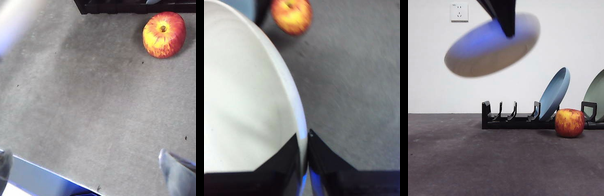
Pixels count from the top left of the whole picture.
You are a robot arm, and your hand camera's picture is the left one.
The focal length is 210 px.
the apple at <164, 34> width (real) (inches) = 2.7
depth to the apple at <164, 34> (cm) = 34.7
